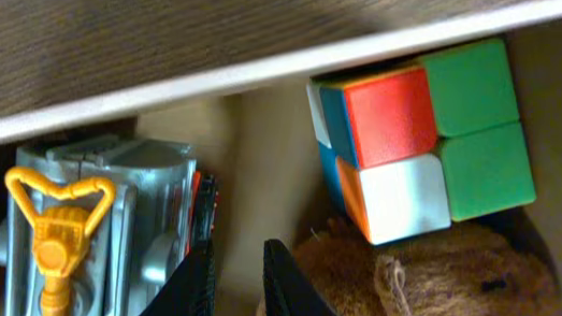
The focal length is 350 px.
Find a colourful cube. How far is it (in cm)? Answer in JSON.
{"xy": [485, 160], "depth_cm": 10.1}
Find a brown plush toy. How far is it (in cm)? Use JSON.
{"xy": [449, 278], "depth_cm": 9.8}
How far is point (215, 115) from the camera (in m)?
0.152
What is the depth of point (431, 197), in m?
0.103
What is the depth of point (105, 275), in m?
0.110
